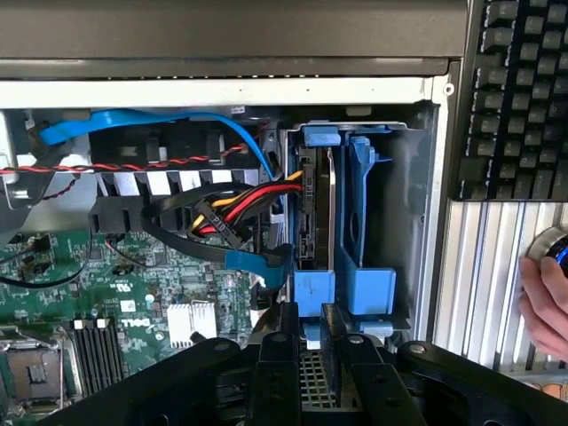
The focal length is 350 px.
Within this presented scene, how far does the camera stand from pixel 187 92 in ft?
0.48

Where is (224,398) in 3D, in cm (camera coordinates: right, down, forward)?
(-1.7, 5.1, 9.8)

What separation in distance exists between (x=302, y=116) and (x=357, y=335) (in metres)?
0.11

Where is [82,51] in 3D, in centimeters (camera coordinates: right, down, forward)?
(-8.1, -6.7, 13.9)

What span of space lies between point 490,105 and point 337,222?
0.18 m

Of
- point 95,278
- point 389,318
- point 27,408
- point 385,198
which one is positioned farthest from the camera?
point 27,408

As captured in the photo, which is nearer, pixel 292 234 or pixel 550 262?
pixel 292 234

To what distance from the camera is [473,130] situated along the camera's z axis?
298 millimetres

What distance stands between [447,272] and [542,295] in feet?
0.28

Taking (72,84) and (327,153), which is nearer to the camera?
(72,84)

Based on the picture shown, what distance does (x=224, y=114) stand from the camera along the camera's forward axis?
0.19 m

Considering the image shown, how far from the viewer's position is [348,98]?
0.493 feet

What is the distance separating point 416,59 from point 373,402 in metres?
0.14

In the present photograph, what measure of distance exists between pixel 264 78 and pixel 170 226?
0.433 ft

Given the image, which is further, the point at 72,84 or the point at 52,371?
the point at 52,371

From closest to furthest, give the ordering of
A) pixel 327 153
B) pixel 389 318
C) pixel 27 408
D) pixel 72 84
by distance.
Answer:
pixel 72 84, pixel 327 153, pixel 389 318, pixel 27 408

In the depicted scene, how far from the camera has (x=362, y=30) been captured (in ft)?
0.47

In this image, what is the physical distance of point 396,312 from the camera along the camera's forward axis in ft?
0.67

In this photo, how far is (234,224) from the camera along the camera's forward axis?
14.2cm

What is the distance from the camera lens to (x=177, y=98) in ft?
0.48

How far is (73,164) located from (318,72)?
0.17m

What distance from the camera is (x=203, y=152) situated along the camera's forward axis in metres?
0.22

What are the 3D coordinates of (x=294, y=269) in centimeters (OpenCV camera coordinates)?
(0.6, 2.8, 18.6)
